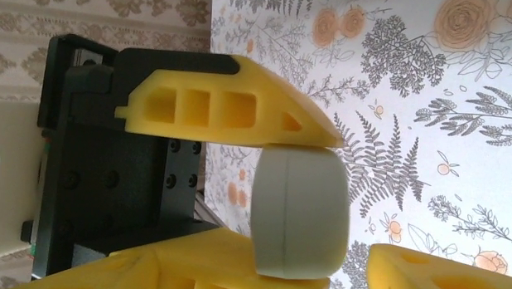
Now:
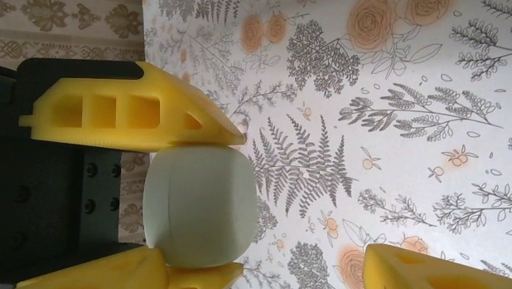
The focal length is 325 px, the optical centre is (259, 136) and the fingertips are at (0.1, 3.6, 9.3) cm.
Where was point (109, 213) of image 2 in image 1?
[187, 189]
